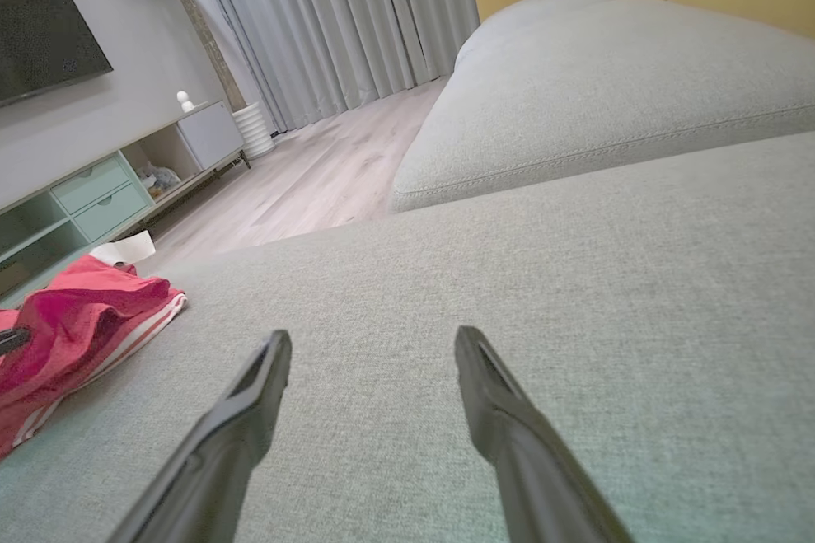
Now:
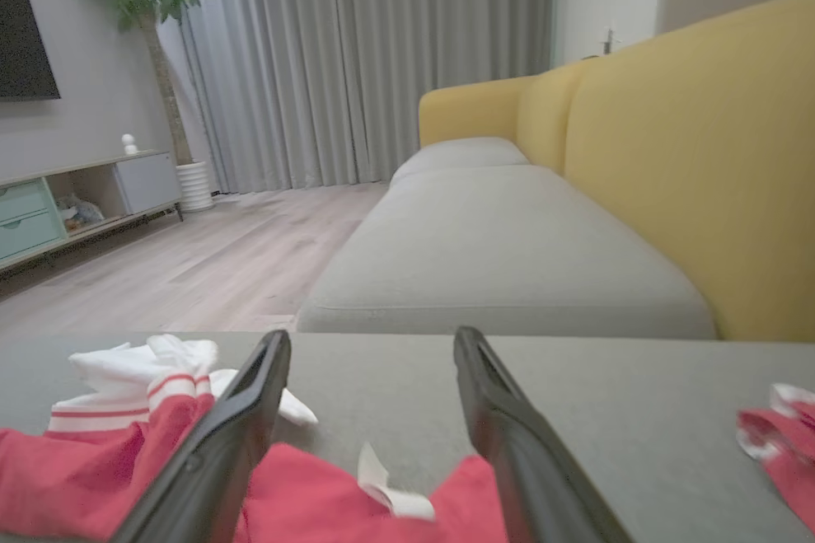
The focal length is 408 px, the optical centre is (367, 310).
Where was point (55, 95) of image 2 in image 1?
[108, 68]
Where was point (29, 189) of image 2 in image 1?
[110, 165]
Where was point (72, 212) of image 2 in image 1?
[151, 180]
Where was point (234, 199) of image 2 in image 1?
[293, 136]
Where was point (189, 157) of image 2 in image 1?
[241, 101]
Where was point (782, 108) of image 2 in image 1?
out of view
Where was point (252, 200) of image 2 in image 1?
[311, 132]
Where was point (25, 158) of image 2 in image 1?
[100, 137]
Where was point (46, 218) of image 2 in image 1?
[132, 189]
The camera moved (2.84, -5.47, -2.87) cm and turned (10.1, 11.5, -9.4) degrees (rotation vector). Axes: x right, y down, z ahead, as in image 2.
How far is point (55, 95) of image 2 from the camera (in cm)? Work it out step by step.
Match in image 1: (108, 68)
Lens distortion: too large to triangulate
Estimated depth ≈ 230.6 cm
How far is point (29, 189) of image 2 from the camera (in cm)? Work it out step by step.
Match in image 1: (110, 165)
Lens distortion: too large to triangulate
Estimated depth ≈ 191.5 cm
